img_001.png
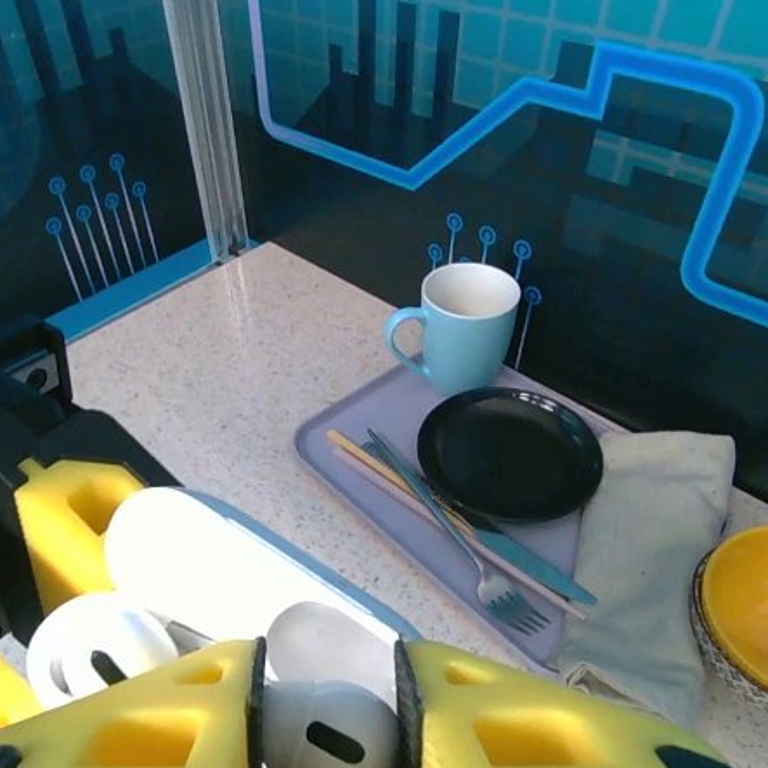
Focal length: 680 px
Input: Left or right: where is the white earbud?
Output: left
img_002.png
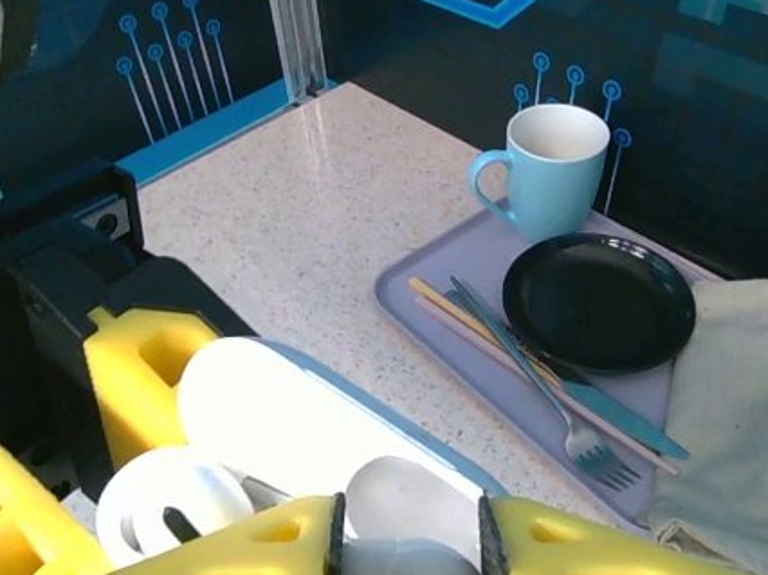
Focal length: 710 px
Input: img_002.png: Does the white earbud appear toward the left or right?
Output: left
